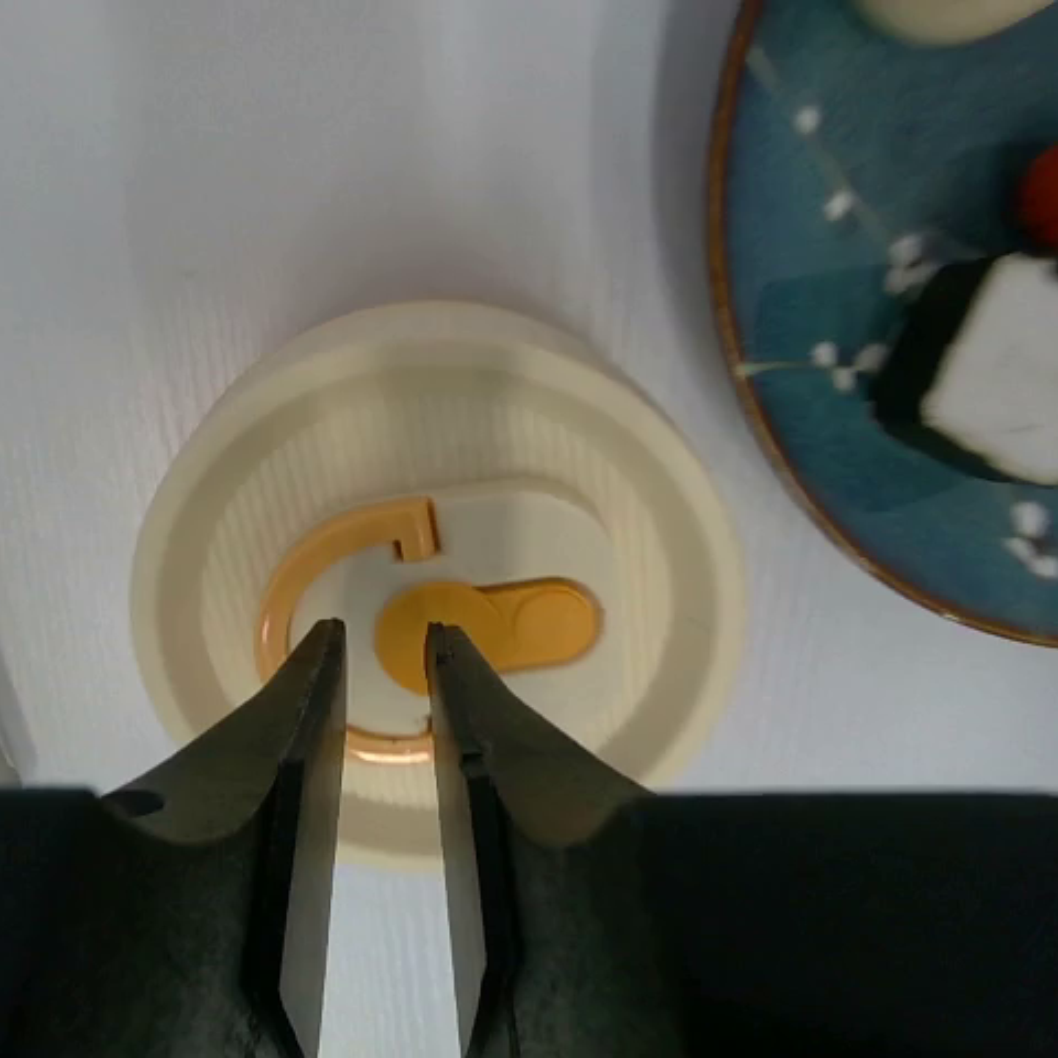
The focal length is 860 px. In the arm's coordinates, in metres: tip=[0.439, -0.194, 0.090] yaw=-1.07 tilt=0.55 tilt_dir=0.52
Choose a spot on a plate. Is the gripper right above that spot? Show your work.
Plate: at (869, 155)
Going straight down, the gripper lands at: (394, 624)
Gap right in the picture: about 0.098 m
Gap up in the picture: about 0.088 m
Picture right, in the arm's axes = (cos(yaw), sin(yaw)) = (cos(-1.07), sin(-1.07)) = (0.480, -0.877)
Picture up, in the arm's axes = (-sin(yaw), cos(yaw)) = (0.877, 0.480)
Move = gap right * picture right + gap up * picture up = 0.098 * (0.480, -0.877) + 0.088 * (0.877, 0.480) = (0.124, -0.044) m
Target = tip + move = (0.439, -0.194) + (0.124, -0.044) = (0.563, -0.238) m
Length of the move = sqrt(0.124^2 + (-0.044)^2) = 0.132 m
Lined up (within 0.02 m)? 0.132 >= 0.02, so no
